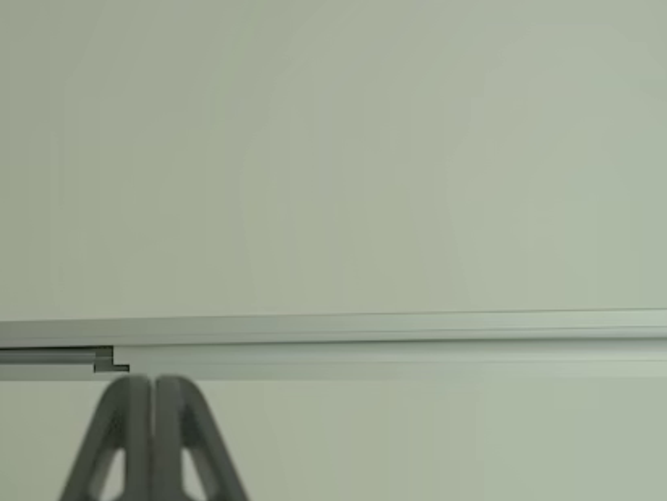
distance camera the surface at (452, 274) 29.3 inches
Which lies at the greater depth: the surface at (16, 75) or the surface at (373, 291)? The surface at (373, 291)
Quick sanity check: the surface at (280, 229) more than 20 inches out from the camera? Reply YES or NO. YES
Report the depth value at the surface at (659, 10). 27.8 inches
If I'm looking through this camera, how far away is the surface at (664, 269)? 30.7 inches
What is the distance between the camera and the surface at (528, 127)? 28.1 inches
